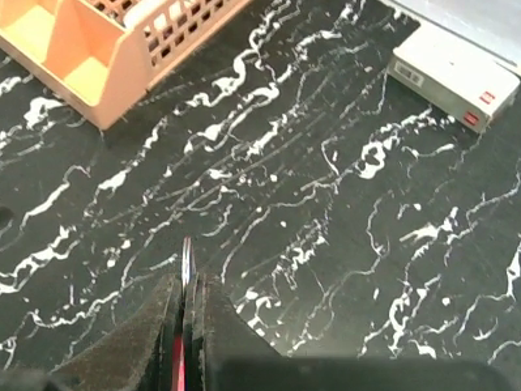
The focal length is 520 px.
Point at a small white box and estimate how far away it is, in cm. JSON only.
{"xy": [436, 63], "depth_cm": 49.9}
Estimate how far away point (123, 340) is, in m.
0.094
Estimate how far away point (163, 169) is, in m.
0.506
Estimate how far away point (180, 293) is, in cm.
13.2
